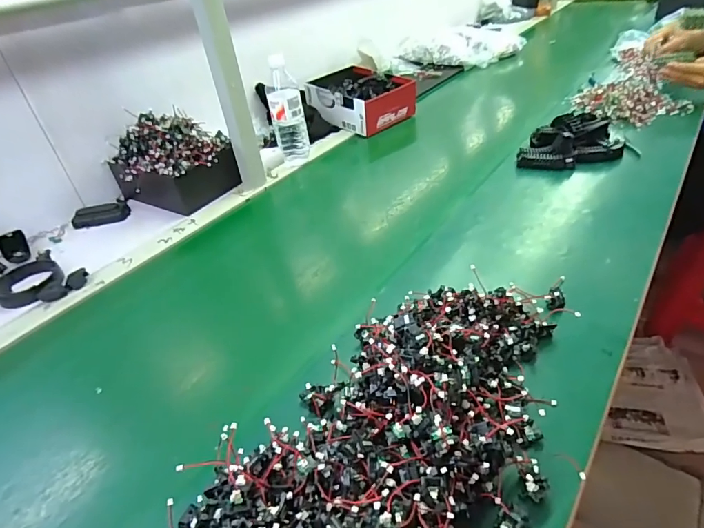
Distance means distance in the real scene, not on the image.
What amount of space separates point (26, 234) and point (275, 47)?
801 millimetres

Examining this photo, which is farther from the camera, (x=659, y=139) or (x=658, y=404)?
(x=658, y=404)

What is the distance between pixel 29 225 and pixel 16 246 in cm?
5.8

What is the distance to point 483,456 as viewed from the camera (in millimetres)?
369

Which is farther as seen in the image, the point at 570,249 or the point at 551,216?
the point at 551,216

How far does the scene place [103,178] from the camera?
0.910 metres

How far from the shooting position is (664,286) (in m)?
1.380

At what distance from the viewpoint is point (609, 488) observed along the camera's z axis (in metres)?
1.102

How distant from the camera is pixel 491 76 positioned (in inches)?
59.88

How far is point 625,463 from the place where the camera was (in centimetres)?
111.4

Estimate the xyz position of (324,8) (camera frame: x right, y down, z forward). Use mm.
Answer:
(-84, -776, 1325)

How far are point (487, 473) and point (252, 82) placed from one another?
3.532 feet

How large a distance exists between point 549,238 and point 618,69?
3.171ft

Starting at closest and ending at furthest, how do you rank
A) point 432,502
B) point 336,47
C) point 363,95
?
point 432,502, point 363,95, point 336,47

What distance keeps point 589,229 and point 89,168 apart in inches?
37.31

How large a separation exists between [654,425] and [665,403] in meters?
0.085

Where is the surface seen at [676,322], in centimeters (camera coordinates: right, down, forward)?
(102.0, 18.5, 136.7)

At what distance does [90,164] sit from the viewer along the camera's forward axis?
887 mm

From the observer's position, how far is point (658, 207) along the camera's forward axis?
0.714 meters

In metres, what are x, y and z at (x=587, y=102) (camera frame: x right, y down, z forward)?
(0.575, -0.395, 1.065)

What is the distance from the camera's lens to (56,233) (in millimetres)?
857

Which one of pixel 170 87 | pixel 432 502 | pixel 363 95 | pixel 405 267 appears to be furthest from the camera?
pixel 363 95

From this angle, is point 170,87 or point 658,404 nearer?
point 170,87
